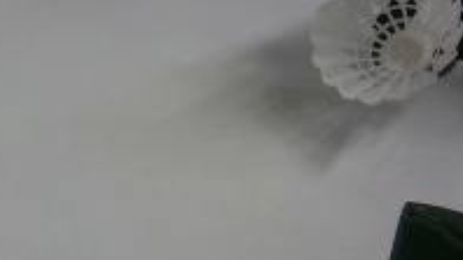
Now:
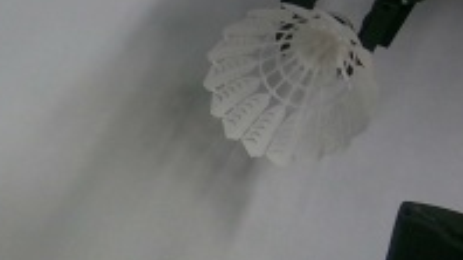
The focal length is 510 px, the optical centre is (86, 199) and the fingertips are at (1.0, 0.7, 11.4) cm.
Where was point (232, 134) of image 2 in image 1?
[329, 81]
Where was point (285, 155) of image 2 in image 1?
[375, 99]
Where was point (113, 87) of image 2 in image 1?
[220, 72]
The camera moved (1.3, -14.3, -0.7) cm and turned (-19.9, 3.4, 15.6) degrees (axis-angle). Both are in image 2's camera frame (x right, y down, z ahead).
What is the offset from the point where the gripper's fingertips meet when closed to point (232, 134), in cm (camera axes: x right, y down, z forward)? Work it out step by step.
Same point in image 1: (329, 81)
Lens distortion: small
Corrected for the turn = (329, 81) rotated by (19.9, -3.4, -15.6) degrees = (260, -195)
Parallax in y = -195 - 134 = -329 px
Pixels from centre = -195 - 199 = -394 px
Depth = (focal length * move down - pixels from centre * move ahead) / parallax = (510 * (-14.3) - (-394) * (-0.7)) / (-329) = (-7293 - 275.8) / (-329) = -7568.8 / (-329) = 23.0 cm
Right of the camera = (x - centre x) * depth / focal length = (232 - 86) * 23.0 / 510 = 6.6 cm
Down from the camera = (y - centre y) * depth / focal length = (134 - 199) * 23.0 / 510 = -2.9 cm
From the fingertips = (right, down, depth) - fingertips = (6.6, -2.9, 23.0) - (1.0, 0.7, 11.4) = (5.6, -3.6, 11.6) cm
Would the fingertips close on that exact spot? no
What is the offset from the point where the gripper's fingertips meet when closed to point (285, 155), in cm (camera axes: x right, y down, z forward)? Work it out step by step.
Same point in image 1: (375, 99)
Lens distortion: small
Corrected for the turn = (375, 99) rotated by (19.9, -3.4, -15.6) degrees = (313, -185)
Parallax in y = -185 - 155 = -340 px
Pixels from centre = -185 - 199 = -384 px
Depth = (focal length * move down - pixels from centre * move ahead) / parallax = (510 * (-14.3) - (-384) * (-0.7)) / (-340) = (-7293 - 268.8) / (-340) = -7561.8 / (-340) = 22.2 cm
Right of the camera = (x - centre x) * depth / focal length = (285 - 86) * 22.2 / 510 = 8.7 cm
Down from the camera = (y - centre y) * depth / focal length = (155 - 199) * 22.2 / 510 = -1.9 cm
From the fingertips = (right, down, depth) - fingertips = (8.7, -1.9, 22.2) - (1.0, 0.7, 11.4) = (7.7, -2.6, 10.8) cm
Would the fingertips close on that exact spot? no
